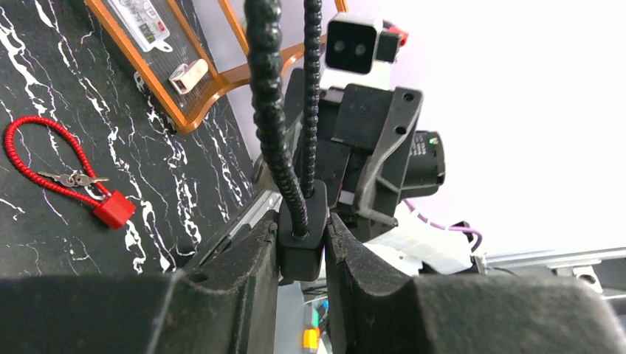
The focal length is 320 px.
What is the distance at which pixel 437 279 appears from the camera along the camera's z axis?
3.4 cm

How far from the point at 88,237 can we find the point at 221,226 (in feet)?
0.809

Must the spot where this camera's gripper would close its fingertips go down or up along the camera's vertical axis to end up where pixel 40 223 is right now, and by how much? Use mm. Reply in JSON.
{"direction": "down", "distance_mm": 22}

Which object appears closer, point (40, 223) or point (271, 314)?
point (271, 314)

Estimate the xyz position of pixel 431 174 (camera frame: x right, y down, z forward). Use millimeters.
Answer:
(122, -6, 312)

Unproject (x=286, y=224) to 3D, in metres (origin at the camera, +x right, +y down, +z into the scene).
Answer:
(-0.008, 0.018, 0.127)

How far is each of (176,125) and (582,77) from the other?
0.716 metres

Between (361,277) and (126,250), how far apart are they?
37.7 cm

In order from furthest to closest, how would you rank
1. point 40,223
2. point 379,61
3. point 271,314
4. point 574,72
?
1. point 574,72
2. point 40,223
3. point 379,61
4. point 271,314

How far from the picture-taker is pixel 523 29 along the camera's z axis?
0.560 metres

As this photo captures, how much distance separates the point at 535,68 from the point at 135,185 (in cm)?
69.9

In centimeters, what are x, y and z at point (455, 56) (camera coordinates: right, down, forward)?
(28.4, -23.6, 60.4)

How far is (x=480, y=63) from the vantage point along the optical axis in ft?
1.967

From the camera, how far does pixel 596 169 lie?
25.28 inches

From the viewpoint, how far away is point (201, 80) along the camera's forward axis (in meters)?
0.555

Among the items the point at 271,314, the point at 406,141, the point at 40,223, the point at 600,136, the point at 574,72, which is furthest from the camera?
the point at 600,136

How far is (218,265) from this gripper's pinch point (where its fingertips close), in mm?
69

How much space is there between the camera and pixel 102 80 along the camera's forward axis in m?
0.392

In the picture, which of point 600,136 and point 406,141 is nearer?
point 406,141

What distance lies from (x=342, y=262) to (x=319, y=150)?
169mm

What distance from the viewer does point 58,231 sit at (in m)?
0.306

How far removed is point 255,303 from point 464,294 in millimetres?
57

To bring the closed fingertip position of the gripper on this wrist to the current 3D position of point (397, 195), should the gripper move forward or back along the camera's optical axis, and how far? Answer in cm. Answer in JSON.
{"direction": "forward", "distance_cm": 8.1}

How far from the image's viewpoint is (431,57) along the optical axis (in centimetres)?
61.7

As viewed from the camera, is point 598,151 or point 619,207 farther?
point 619,207

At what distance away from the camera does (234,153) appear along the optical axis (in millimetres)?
667

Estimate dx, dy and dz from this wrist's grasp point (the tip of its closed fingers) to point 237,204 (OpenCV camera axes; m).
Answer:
(-0.136, 0.031, 0.485)
